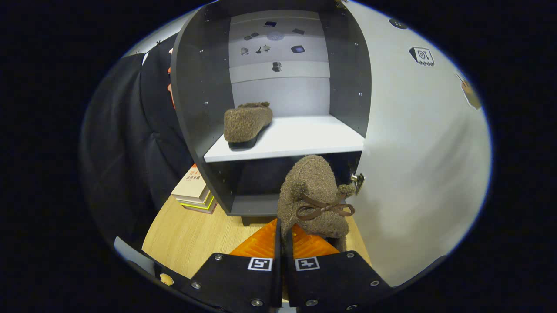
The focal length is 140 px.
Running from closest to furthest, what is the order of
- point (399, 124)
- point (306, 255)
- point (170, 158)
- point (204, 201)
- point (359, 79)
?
point (306, 255), point (399, 124), point (359, 79), point (204, 201), point (170, 158)

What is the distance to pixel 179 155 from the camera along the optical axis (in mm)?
749

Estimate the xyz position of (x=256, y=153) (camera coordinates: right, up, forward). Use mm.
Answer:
(-46, 17, 248)

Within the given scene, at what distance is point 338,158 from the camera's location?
41.8 cm

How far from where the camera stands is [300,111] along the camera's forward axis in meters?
0.47

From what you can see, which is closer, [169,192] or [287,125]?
[287,125]

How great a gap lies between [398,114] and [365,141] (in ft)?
0.37

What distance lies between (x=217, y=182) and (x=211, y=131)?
13.5 centimetres

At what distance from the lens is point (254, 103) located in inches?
11.66

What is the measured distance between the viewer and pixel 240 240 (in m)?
0.36

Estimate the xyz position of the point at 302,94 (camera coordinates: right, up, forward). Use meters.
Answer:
(0.068, 0.266, 0.435)

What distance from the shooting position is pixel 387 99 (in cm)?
14.6

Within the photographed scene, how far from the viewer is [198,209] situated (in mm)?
451

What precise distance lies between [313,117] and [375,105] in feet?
0.87

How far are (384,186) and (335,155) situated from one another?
0.28 meters

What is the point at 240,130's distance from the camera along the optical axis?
23.4 cm

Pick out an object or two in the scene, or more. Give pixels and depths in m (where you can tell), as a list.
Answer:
- cabinet door [418, 174]
- brown ribbon bow [324, 209]
- brown fuzzy shoe [313, 195]
- tabletop [192, 239]: 0.346 m
- shoe cabinet [196, 87]: 0.202 m
- metal hinge [358, 180]: 0.268 m

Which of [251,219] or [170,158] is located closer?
[251,219]
